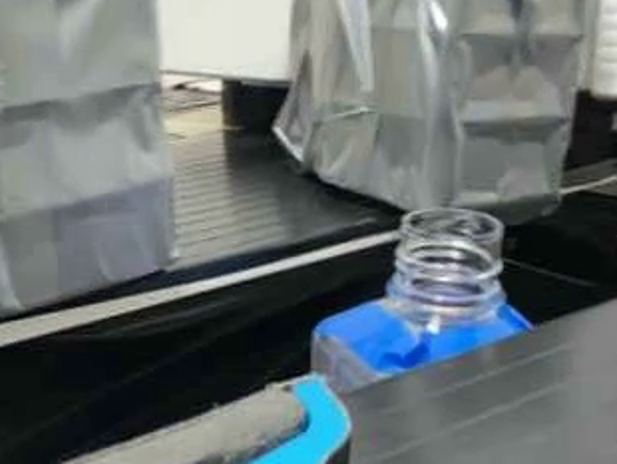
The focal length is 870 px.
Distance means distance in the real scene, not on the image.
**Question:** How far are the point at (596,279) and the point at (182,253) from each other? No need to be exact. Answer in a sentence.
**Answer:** Going straight from the point at (596,279) to the point at (182,253) covers 49 cm.

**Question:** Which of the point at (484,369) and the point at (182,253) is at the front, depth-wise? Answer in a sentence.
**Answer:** Between the point at (182,253) and the point at (484,369), the nearer to the camera turns out to be the point at (484,369).

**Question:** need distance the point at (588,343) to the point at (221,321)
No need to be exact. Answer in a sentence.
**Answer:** Measured point to point, the point at (588,343) and the point at (221,321) are 38 cm apart.

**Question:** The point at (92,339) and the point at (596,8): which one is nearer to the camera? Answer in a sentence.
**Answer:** Between the point at (92,339) and the point at (596,8), the one more in the foreground is the point at (596,8).

